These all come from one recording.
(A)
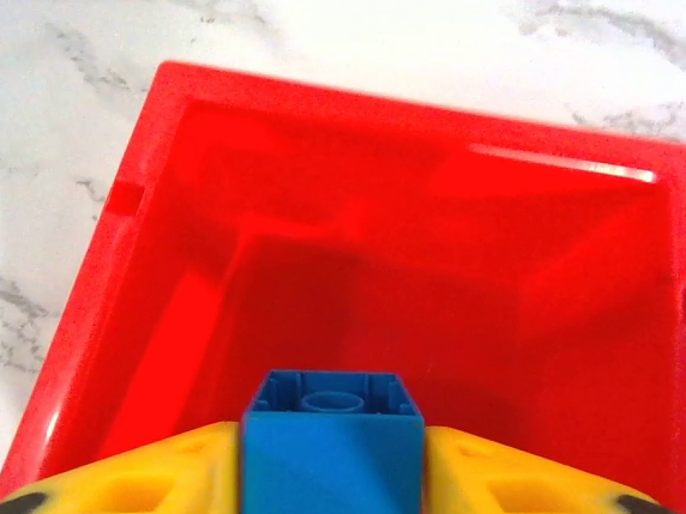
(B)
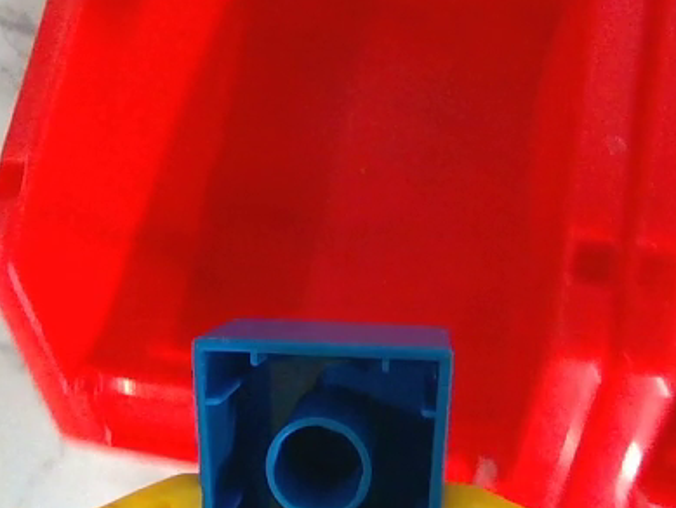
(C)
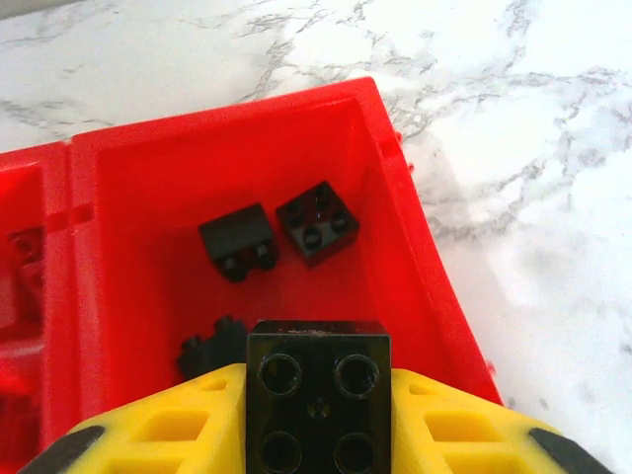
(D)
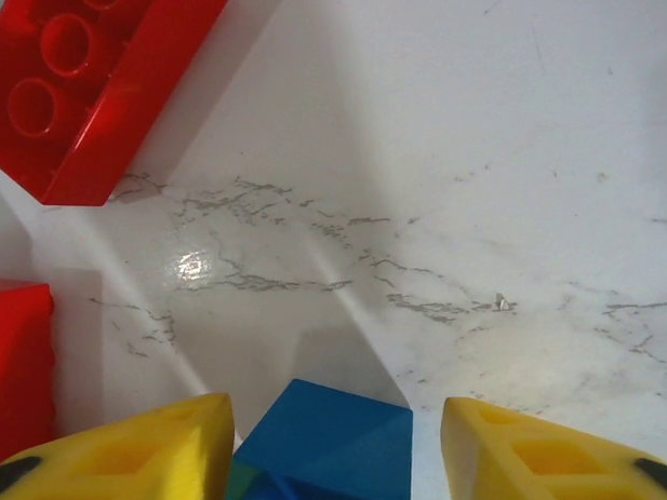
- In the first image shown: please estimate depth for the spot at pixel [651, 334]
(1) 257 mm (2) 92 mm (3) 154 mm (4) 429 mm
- 2
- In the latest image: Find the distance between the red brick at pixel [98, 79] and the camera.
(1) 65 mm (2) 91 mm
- 2
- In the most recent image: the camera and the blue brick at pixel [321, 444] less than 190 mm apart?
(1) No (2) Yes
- 2
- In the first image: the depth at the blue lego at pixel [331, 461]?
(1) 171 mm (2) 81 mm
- 2
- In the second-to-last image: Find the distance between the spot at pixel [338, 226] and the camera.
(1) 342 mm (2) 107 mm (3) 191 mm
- 3
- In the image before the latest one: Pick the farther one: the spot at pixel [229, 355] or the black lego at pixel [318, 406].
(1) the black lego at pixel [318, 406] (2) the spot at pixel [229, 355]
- 2
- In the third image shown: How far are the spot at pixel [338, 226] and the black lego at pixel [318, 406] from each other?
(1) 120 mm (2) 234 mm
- 1
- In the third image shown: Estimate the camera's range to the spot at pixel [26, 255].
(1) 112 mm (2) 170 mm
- 2
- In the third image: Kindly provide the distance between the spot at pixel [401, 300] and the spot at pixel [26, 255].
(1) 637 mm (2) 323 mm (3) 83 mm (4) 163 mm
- 4
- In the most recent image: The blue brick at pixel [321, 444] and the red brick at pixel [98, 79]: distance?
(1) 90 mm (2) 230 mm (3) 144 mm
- 1
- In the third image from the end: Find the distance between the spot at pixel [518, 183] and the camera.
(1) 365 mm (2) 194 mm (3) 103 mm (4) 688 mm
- 2
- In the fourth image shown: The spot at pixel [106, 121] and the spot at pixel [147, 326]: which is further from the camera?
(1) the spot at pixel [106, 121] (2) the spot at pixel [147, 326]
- 2
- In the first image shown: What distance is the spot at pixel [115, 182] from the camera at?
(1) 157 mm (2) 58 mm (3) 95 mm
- 3
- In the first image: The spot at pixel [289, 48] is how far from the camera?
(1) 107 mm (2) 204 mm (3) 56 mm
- 2
